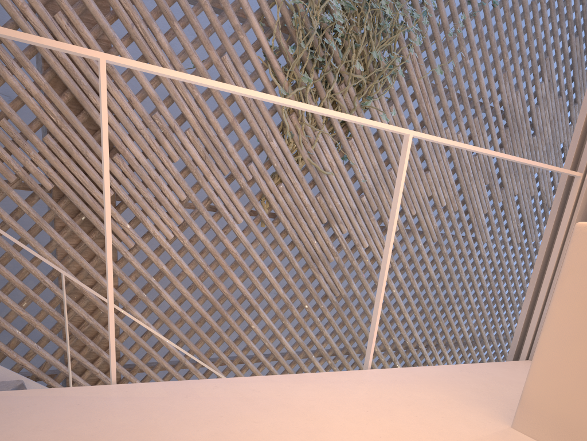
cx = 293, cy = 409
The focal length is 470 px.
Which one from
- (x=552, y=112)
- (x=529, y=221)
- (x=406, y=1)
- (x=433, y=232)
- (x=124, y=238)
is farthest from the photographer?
(x=529, y=221)

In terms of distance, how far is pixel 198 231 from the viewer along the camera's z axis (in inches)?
85.5

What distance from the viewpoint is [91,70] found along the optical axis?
1.74 m

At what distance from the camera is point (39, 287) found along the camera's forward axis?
1951 millimetres

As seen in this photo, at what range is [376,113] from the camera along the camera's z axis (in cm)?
246

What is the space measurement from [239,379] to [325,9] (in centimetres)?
220

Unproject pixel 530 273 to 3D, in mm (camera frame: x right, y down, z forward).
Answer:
(1913, -1107, 3807)

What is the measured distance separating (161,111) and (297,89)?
0.63 meters

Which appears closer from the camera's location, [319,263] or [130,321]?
[319,263]

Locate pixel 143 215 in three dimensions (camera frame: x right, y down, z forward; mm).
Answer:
(-643, -831, 2015)

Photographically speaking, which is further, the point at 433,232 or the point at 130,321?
the point at 130,321

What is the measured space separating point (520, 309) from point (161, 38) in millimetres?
3288

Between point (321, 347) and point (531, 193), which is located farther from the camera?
point (531, 193)

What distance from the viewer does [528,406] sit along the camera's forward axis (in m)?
0.82

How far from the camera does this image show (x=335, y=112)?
2.74ft

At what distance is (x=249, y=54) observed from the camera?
202 cm

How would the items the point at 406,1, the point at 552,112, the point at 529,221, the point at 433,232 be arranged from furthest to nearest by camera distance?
the point at 529,221, the point at 552,112, the point at 433,232, the point at 406,1

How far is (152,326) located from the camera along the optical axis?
2.23 metres

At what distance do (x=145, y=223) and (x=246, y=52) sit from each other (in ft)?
2.78

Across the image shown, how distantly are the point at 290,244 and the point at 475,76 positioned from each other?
311cm

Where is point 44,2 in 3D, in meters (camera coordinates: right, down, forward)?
(-0.87, -1.42, 1.64)

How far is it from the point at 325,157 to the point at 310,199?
0.22 meters

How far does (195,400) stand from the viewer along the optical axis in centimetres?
80
